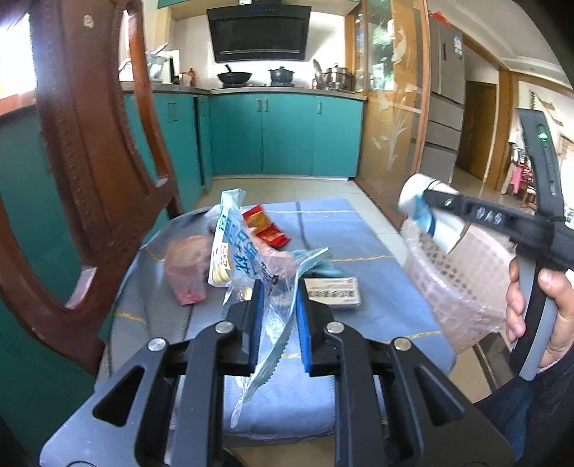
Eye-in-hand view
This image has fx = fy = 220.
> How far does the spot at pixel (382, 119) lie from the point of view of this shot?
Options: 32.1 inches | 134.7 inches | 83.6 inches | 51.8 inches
51.8 inches
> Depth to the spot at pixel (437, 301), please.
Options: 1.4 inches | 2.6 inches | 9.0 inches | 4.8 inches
9.0 inches
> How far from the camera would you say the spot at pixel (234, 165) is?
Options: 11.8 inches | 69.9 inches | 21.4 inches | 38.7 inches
69.9 inches
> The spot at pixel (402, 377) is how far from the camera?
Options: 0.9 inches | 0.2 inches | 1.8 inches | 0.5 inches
1.8 inches
